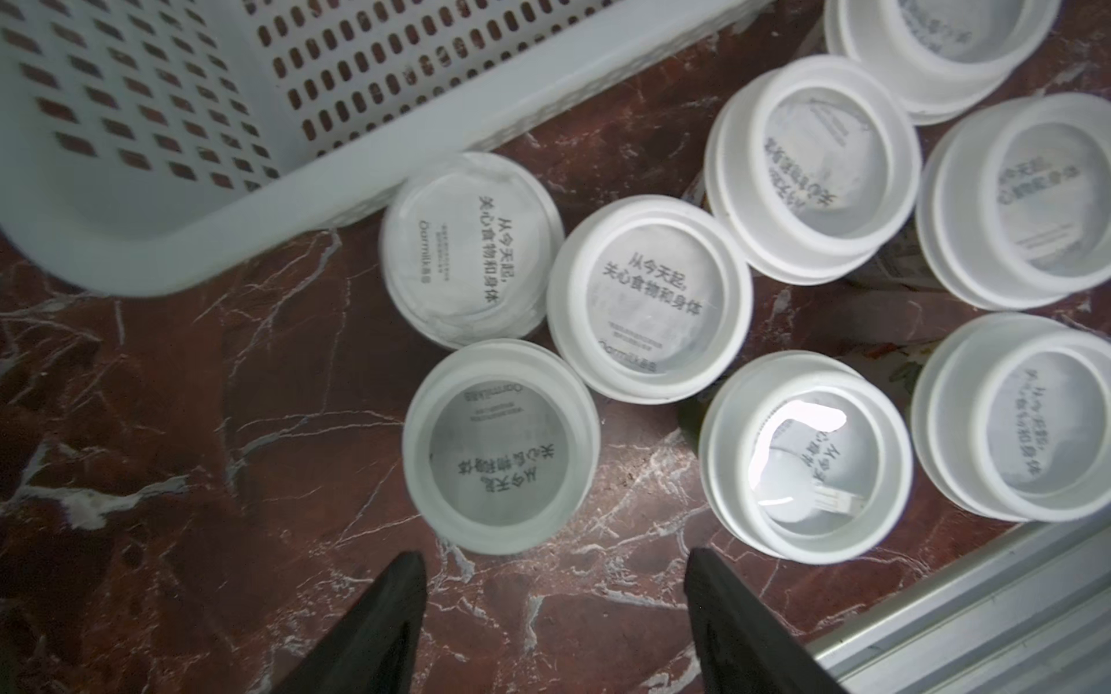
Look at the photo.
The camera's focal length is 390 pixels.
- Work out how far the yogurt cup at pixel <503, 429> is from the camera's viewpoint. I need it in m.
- It's roughly 0.142 meters from the lens.
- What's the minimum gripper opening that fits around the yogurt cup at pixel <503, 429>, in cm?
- Something like 6.7 centimeters.
